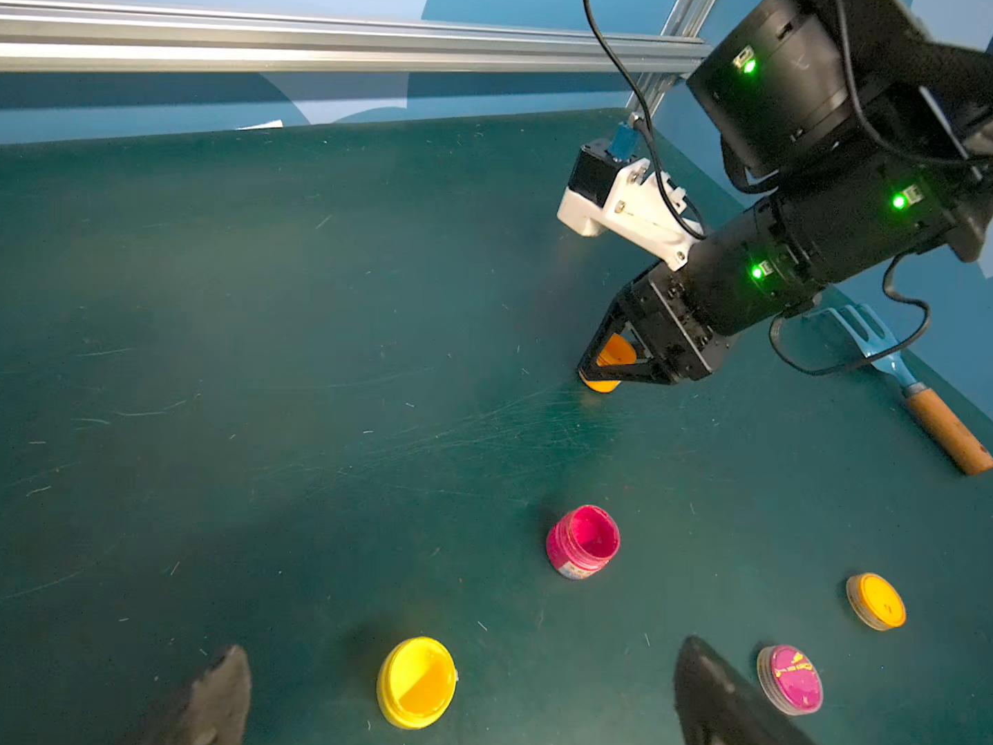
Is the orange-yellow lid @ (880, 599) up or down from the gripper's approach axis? down
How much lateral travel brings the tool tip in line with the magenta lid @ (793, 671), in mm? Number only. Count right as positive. 193
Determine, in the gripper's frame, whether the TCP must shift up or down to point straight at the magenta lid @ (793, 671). down
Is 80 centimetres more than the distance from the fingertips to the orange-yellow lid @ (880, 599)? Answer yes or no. yes
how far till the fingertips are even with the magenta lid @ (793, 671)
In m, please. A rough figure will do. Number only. 0.11
